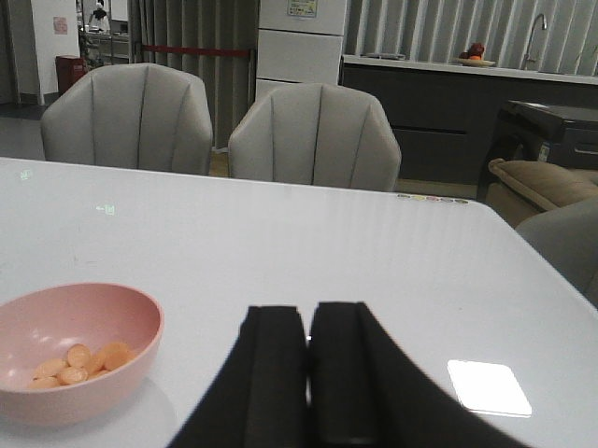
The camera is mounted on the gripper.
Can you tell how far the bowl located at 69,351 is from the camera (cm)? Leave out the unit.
37.2
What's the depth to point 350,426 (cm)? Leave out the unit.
7.2
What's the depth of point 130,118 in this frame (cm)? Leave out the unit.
131.7
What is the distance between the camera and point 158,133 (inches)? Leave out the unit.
51.4
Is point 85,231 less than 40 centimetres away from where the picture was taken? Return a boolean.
False
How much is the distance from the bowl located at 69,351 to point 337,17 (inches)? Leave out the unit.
101.5
